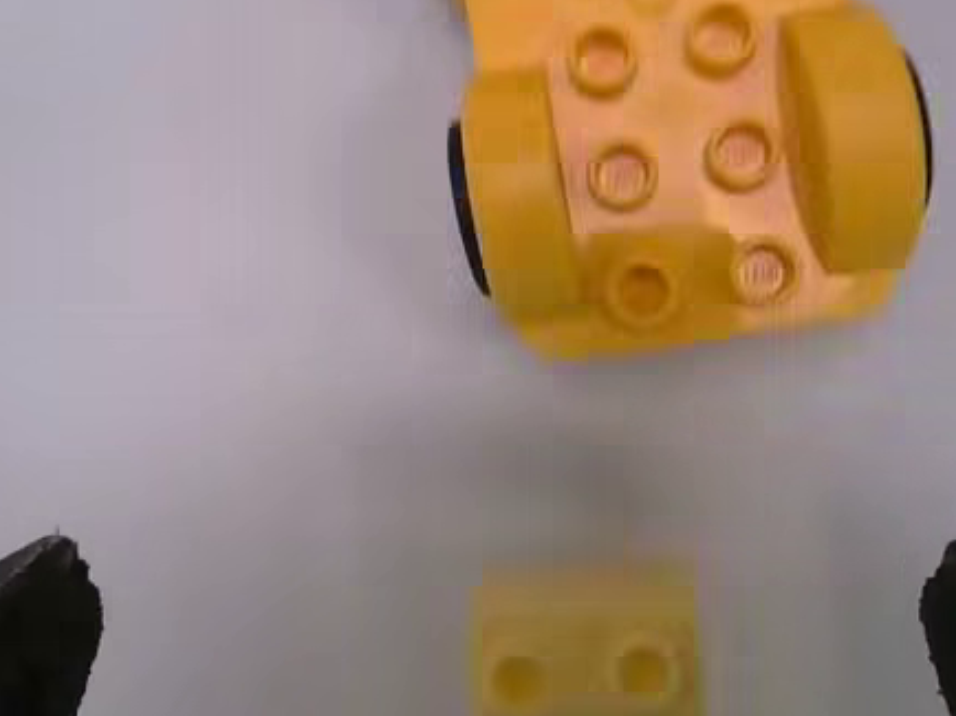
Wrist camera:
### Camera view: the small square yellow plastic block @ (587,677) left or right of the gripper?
For the small square yellow plastic block @ (587,677), it's right.

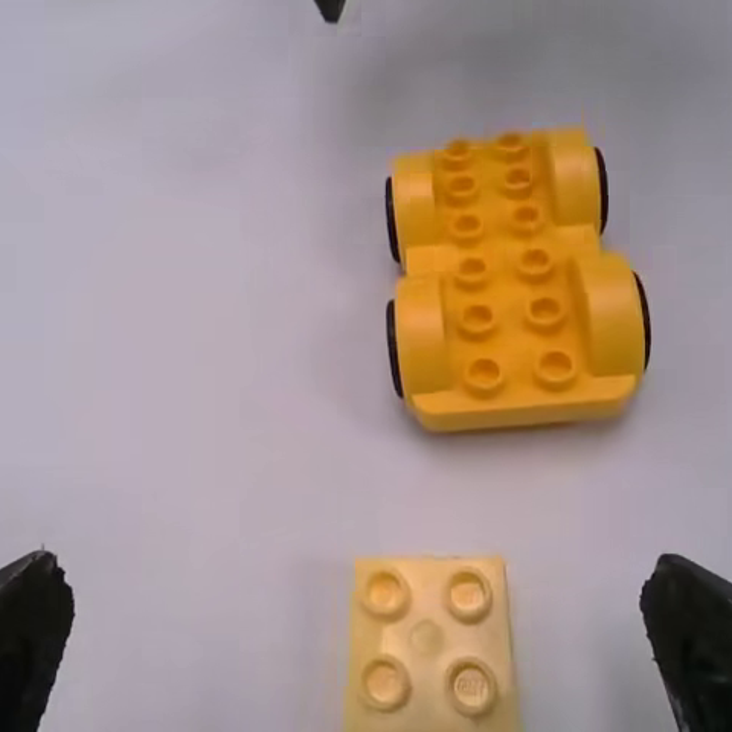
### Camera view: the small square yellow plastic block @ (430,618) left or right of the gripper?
For the small square yellow plastic block @ (430,618), it's right.

